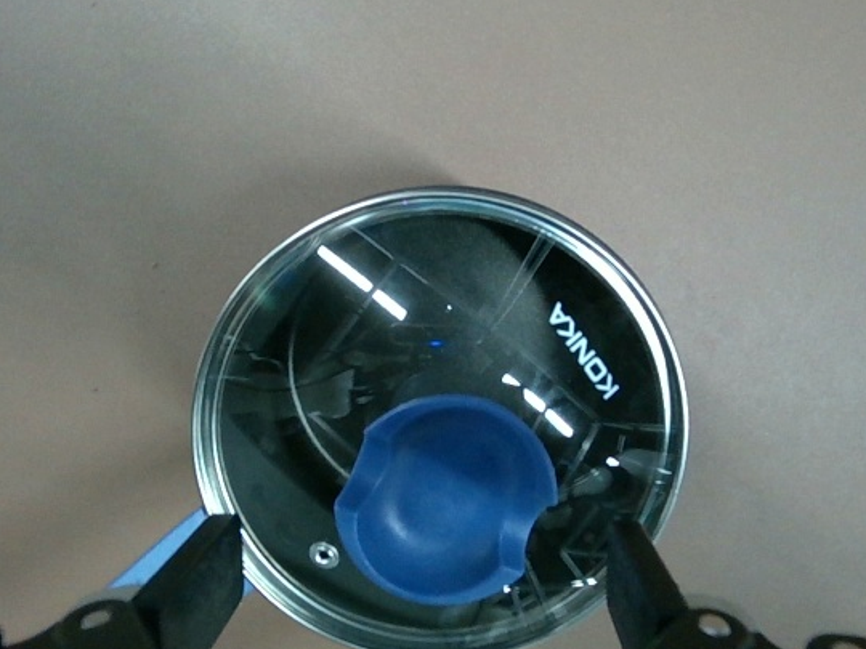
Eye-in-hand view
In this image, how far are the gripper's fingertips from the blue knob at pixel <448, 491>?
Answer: 1.8 centimeters
